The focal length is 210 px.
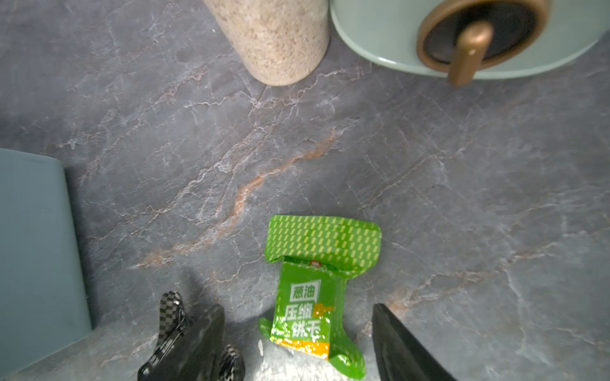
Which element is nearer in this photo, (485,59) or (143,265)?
(485,59)

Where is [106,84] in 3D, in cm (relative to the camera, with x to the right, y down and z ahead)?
(-16.3, -8.3, 18.0)

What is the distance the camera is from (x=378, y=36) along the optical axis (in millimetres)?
102

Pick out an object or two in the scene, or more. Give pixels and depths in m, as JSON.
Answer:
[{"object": "table", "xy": [463, 197], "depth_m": 0.121}]

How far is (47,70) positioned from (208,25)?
0.539 feet

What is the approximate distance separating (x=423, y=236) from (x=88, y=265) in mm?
244

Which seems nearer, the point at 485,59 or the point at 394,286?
the point at 485,59

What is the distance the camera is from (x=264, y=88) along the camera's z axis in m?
0.15

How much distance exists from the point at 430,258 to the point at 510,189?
0.181 ft

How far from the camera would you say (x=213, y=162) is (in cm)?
15.4

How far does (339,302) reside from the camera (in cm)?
11.9

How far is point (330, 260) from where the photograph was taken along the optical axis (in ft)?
0.39

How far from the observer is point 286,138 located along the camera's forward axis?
145 mm

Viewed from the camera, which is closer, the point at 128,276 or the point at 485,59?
the point at 485,59

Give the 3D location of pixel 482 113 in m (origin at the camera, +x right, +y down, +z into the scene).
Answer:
(0.106, -0.041, 0.123)

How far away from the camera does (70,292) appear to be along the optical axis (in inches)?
5.98

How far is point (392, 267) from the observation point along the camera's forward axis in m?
0.13

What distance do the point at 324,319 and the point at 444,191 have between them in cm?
9.5
